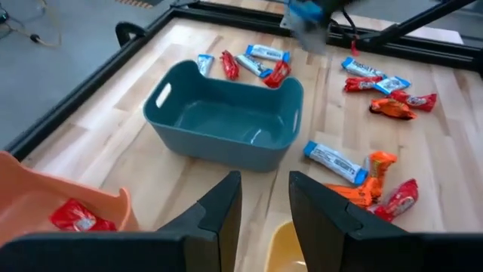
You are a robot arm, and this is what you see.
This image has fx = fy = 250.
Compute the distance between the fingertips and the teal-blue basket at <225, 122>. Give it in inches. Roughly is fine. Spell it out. twelve inches
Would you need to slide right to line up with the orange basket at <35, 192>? no
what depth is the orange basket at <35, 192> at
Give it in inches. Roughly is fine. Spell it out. twelve inches
